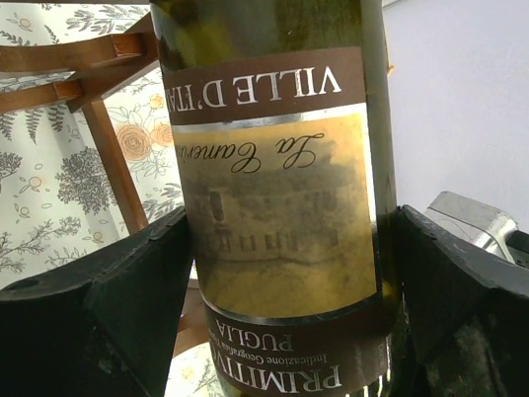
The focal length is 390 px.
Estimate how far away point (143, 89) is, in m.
0.421
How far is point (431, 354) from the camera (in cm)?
10.1
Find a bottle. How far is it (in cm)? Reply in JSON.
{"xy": [266, 9], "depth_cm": 9.1}
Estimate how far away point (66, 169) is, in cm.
35.1
